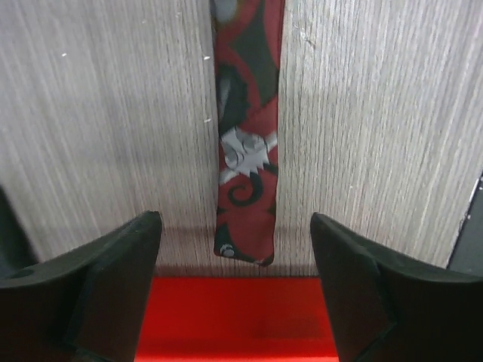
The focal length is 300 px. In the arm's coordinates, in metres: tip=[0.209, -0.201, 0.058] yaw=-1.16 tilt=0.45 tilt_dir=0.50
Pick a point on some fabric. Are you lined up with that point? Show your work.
Fabric: at (247, 26)
Going straight down, the gripper lands at: (237, 200)
Gap right in the picture ≈ 0.004 m
Gap up in the picture ≈ 0.088 m
Picture right, in the arm's axes = (cos(yaw), sin(yaw)) = (cos(-1.16), sin(-1.16)) = (0.399, -0.917)
Picture up, in the arm's axes = (-sin(yaw), cos(yaw)) = (0.917, 0.399)
Move = gap right · picture right + gap up · picture up = 0.004 · (0.399, -0.917) + 0.088 · (0.917, 0.399) = (0.082, 0.031) m
Goal = tip + move = (0.209, -0.201) + (0.082, 0.031) = (0.291, -0.170) m
Distance to move = √(0.082² + 0.031²) = 0.088 m
Lined up (within 0.02 m)? 0.088 ≥ 0.02, so no
